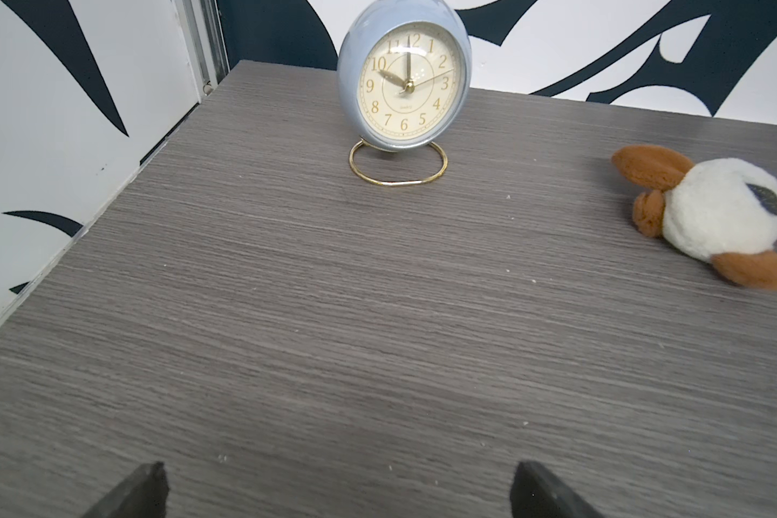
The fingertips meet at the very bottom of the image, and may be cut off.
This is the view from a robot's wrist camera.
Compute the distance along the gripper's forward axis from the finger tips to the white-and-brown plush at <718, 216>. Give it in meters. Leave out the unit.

0.138

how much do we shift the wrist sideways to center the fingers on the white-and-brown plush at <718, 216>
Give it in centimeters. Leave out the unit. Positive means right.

22.4

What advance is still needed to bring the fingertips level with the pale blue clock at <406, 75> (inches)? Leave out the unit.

7.8

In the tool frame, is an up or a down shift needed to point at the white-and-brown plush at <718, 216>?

up

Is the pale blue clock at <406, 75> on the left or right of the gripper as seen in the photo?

right

